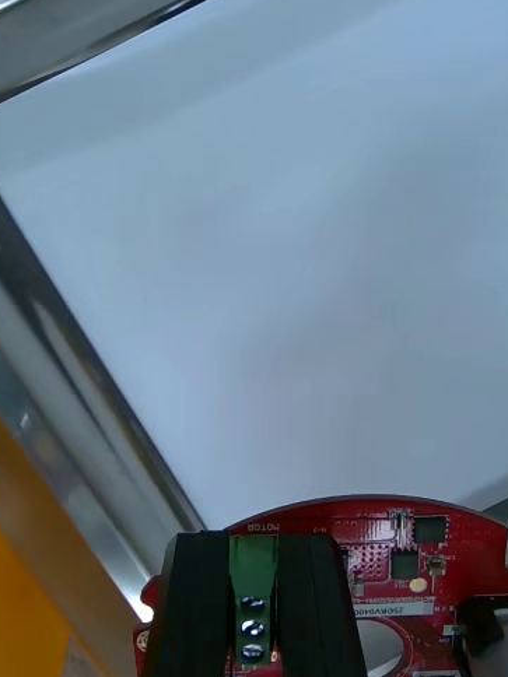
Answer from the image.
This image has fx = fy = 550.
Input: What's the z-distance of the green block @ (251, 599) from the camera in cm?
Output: 9.6 centimetres, roughly.
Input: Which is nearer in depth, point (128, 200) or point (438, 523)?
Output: Point (438, 523), it seems.
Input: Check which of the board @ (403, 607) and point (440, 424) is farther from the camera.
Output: Looks like point (440, 424).
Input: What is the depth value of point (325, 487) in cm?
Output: 21.2 centimetres from the camera.
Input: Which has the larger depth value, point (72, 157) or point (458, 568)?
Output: It would be point (72, 157).
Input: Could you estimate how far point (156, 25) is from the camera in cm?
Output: I'd estimate 15.9 centimetres.
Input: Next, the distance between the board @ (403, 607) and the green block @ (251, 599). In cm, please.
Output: 4.2 centimetres or so.
